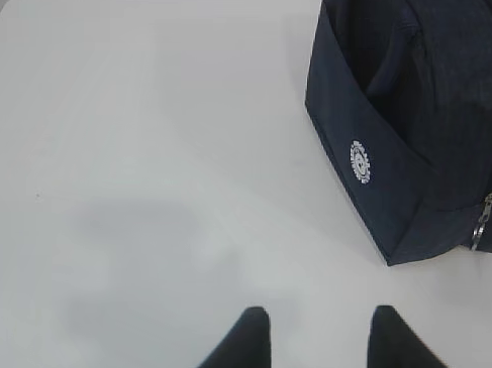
1. Please say if the lunch bag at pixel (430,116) is on the left or right of the tool.
1: right
2: left
1: right
2. how much do we shift the wrist sideways to center the fingers on the small round white emblem
1: 31mm to the right
2: 31mm to the left
1: 31mm to the right
3. What forward distance along the approach axis separates the fingertips from the small round white emblem?
1: 88mm
2: 253mm
3: 149mm
2: 253mm
